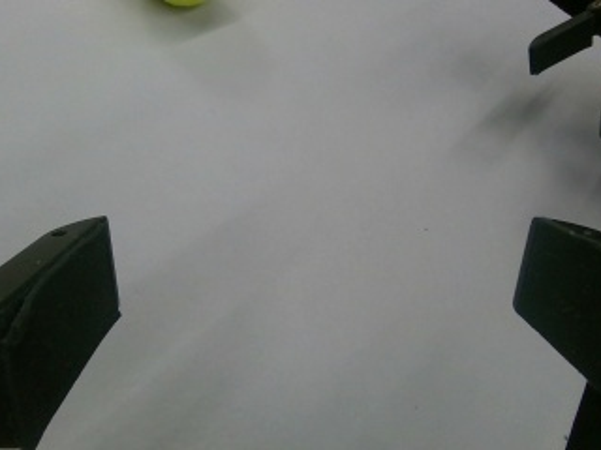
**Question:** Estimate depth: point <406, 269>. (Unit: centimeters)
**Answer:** It's about 22.4 centimeters away.

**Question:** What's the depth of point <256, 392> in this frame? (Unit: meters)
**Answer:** About 0.169 meters from the camera.

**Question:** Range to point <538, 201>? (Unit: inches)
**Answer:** Roughly 11.2 inches from the viewpoint.

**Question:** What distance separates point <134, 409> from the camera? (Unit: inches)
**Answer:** Maybe 6.0 inches.

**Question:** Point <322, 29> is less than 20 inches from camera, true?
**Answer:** yes

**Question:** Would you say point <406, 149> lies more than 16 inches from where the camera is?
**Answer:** no

